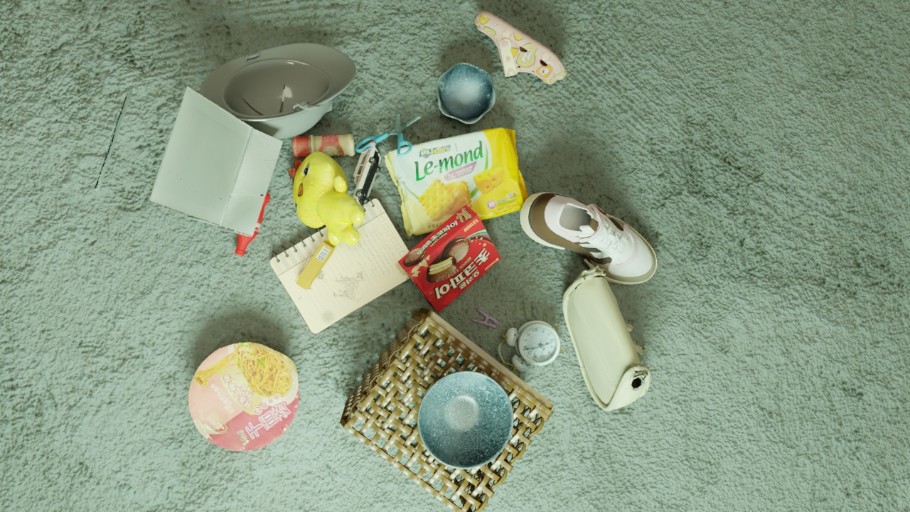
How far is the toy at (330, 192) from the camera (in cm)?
111.3
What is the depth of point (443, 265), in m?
1.126
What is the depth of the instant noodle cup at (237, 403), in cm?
111.5
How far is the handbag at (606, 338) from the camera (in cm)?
115.0
